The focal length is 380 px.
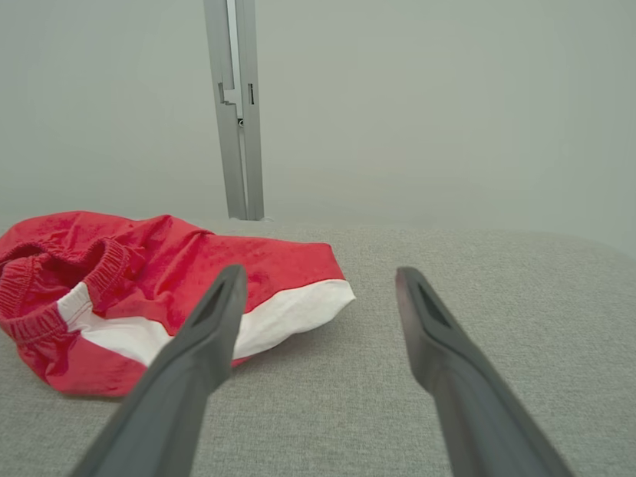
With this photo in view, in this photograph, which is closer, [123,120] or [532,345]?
[532,345]

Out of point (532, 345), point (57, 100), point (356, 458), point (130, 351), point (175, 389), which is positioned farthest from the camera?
point (57, 100)

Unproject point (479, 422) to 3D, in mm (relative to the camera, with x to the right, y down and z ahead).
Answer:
(28, 32, 64)

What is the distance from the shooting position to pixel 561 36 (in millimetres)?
637

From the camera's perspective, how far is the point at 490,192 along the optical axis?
763mm

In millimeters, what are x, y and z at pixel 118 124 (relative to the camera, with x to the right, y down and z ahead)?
(-379, -216, 705)

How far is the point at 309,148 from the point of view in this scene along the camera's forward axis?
72.5 cm

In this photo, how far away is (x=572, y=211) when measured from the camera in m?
0.780

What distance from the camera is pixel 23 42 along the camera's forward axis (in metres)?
0.639

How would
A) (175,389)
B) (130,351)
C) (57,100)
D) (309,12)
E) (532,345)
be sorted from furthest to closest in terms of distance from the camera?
(57,100) → (309,12) → (532,345) → (130,351) → (175,389)

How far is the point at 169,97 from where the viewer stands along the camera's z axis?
0.685 meters

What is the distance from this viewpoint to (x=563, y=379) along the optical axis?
0.258 metres

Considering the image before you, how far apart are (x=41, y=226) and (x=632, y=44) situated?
899mm

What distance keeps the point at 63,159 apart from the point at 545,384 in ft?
2.823

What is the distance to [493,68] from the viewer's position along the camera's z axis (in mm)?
661

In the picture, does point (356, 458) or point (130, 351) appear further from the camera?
point (130, 351)

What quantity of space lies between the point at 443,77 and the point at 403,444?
0.628 meters

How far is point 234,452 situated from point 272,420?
28 millimetres

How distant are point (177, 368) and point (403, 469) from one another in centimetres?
17.9

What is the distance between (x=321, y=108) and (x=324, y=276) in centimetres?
50.5

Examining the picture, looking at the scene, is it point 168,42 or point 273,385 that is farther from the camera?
point 168,42

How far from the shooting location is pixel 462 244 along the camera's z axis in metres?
0.435

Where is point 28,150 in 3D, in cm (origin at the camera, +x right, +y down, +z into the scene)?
(-57.8, -17.6, 72.8)
